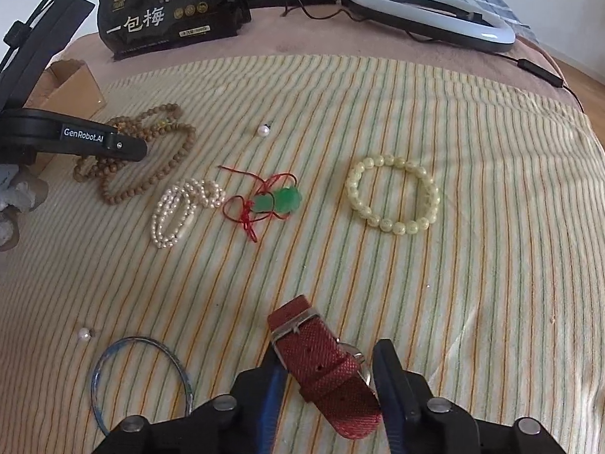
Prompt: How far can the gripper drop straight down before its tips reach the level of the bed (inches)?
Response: 0.8

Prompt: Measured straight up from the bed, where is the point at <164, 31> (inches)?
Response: 0.8

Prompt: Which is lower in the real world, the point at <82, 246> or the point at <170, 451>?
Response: point at <82, 246>

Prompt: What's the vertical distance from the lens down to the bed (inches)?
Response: 6.1

